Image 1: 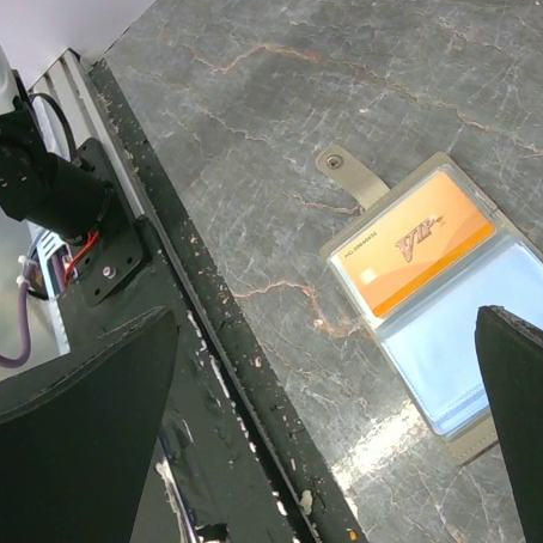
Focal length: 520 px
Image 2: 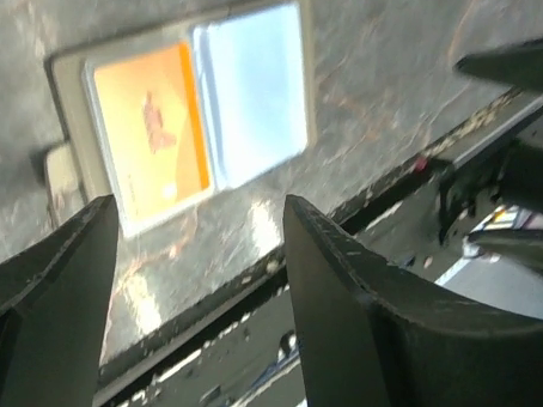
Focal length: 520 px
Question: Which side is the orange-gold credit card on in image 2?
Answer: left

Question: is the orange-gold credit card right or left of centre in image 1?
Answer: right

